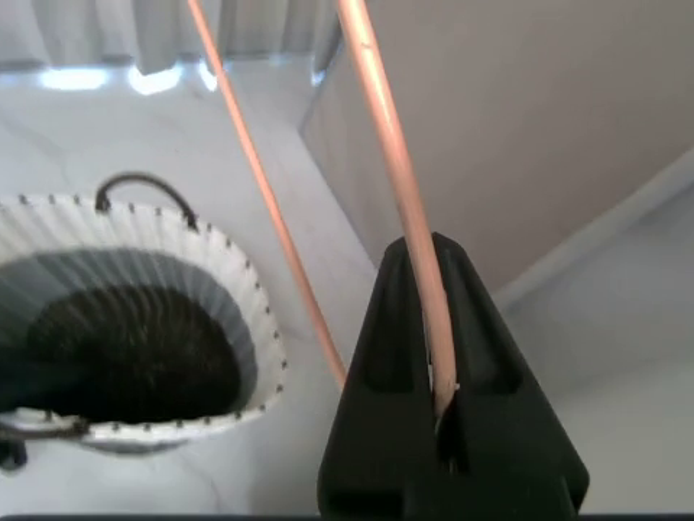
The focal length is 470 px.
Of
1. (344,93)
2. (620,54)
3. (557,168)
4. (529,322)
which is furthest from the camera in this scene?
(344,93)

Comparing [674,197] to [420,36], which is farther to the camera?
[420,36]

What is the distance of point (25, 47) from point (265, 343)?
1.098m

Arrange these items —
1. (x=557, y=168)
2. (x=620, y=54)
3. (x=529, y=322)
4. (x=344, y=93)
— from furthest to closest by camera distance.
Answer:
(x=344, y=93) > (x=529, y=322) > (x=557, y=168) > (x=620, y=54)

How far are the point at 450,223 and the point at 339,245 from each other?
0.391 m

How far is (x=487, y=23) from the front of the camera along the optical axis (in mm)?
909

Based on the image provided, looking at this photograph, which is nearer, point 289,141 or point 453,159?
point 453,159

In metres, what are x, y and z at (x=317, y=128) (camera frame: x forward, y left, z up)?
(1.459, 0.090, 0.411)

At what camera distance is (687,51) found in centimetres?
64.4

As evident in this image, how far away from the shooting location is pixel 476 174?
1.025 m

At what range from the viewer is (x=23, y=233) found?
29.99 inches

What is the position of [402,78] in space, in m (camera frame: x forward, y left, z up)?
(1.135, -0.137, 0.446)

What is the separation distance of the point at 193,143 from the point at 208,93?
20.4 centimetres

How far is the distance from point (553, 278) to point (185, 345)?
816mm

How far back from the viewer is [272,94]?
1579mm

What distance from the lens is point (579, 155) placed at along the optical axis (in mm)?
817

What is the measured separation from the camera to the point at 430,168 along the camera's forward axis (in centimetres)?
114.0

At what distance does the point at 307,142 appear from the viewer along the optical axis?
4.985 feet

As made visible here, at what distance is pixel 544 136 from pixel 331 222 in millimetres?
717

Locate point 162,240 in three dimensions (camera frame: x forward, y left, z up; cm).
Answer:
(81.7, 31.3, 3.3)

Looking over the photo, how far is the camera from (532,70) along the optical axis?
853mm

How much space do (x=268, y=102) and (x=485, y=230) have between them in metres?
0.898
